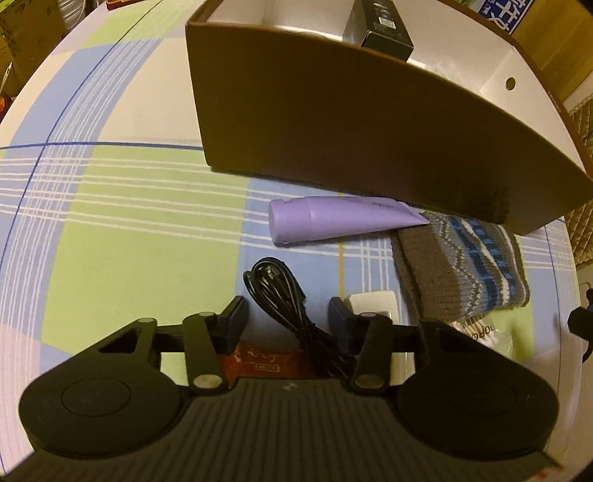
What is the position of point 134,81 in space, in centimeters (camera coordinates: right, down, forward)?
(-16.2, -16.1, 22.3)

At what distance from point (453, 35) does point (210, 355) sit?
41.6 cm

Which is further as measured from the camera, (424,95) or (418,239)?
(418,239)

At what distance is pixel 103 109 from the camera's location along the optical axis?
0.207 meters

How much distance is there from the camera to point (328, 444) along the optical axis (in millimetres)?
41

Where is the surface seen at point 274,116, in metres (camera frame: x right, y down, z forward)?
(-0.008, -0.065, 0.141)

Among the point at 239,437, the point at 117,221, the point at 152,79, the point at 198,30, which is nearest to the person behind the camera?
the point at 239,437

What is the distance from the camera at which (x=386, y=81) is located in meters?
0.108

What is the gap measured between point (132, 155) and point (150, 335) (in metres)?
0.174

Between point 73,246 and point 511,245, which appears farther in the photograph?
point 511,245

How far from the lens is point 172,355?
149mm

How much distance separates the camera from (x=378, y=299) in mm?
156

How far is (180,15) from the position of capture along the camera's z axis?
0.278m

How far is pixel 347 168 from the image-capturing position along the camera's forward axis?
0.180m

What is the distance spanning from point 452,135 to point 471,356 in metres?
0.121

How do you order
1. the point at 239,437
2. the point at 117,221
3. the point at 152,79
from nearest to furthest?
the point at 239,437 < the point at 117,221 < the point at 152,79

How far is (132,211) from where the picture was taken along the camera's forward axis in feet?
0.591

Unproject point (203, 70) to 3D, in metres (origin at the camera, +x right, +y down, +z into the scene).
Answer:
(-0.042, -0.081, 0.114)

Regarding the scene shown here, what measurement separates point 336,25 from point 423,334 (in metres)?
0.358

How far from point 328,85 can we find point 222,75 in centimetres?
5.2

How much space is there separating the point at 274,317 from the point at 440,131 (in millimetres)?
143

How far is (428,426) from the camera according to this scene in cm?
4.1

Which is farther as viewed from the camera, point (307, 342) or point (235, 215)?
point (235, 215)
